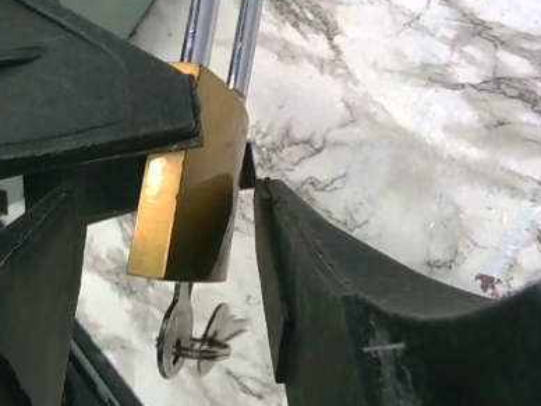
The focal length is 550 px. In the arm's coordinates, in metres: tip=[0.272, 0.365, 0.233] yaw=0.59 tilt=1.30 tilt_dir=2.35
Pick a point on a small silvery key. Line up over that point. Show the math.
Small silvery key: pixel (176, 335)
Where the gripper would land: (172, 194)
Offset right in the picture ≈ 0.005 m
Offset up in the picture ≈ -0.036 m
Picture right, in the arm's axes = (cos(yaw), sin(yaw)) = (cos(0.59), sin(0.59)) = (0.831, 0.556)
Picture up, in the arm's axes = (-sin(yaw), cos(yaw)) = (-0.556, 0.831)
Move = offset right × picture right + offset up × picture up = 0.005 × (0.831, 0.556) + (-0.036) × (-0.556, 0.831) = (0.024, -0.027) m
Goal = tip + move = (0.272, 0.365) + (0.024, -0.027) = (0.296, 0.338) m
Distance to move = √(0.024² + (-0.027)²) = 0.036 m
Already lined up (within 0.02 m)? 0.036 ≥ 0.02, so no
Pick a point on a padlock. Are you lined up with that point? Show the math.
Padlock: pixel (190, 189)
Where the gripper would land: (172, 194)
Offset right in the picture ≈ 0.025 m
Offset up in the picture ≈ -0.009 m
Picture right, in the arm's axes = (cos(yaw), sin(yaw)) = (cos(0.59), sin(0.59)) = (0.831, 0.556)
Picture up, in the arm's axes = (-sin(yaw), cos(yaw)) = (-0.556, 0.831)
Move = offset right × picture right + offset up × picture up = 0.025 × (0.831, 0.556) + (-0.009) × (-0.556, 0.831) = (0.026, 0.006) m
Goal = tip + move = (0.272, 0.365) + (0.026, 0.006) = (0.298, 0.371) m
Distance to move = √(0.026² + 0.006²) = 0.027 m
Lined up (within 0.02 m)? 0.027 ≥ 0.02, so no
